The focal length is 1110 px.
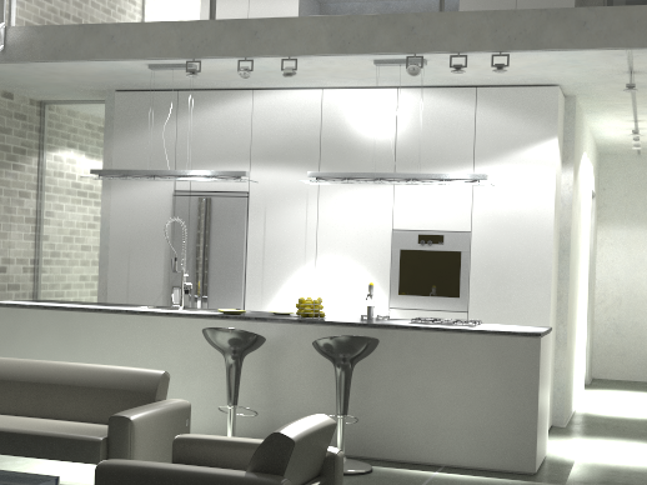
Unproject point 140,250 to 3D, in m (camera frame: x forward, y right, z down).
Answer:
(10.58, -1.76, 0.08)

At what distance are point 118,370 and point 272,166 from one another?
3.87 m

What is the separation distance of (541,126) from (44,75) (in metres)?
4.45

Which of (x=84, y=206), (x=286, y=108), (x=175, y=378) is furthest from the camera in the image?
(x=84, y=206)

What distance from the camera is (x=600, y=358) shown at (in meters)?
14.9

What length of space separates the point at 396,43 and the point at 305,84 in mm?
1764

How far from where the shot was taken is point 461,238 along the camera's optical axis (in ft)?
31.9

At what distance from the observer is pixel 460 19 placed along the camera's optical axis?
8261 millimetres

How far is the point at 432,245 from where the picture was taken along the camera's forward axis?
978 centimetres

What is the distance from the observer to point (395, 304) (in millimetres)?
9862

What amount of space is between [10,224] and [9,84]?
146 cm

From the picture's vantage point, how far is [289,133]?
33.4ft

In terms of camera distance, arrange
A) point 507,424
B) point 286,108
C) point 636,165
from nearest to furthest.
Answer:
point 507,424 → point 286,108 → point 636,165

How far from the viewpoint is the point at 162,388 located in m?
6.65

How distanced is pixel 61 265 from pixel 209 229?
2.11 metres

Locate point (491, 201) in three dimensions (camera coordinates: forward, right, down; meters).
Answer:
(9.65, 1.45, -0.35)

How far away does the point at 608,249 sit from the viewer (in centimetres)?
1490

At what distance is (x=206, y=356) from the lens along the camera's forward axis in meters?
8.32

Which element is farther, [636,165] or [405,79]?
[636,165]

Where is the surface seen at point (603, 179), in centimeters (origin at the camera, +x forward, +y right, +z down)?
(1494, 374, -84)

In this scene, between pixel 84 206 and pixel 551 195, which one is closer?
pixel 551 195

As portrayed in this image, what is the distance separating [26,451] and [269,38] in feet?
13.1

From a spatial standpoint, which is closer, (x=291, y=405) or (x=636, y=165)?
(x=291, y=405)
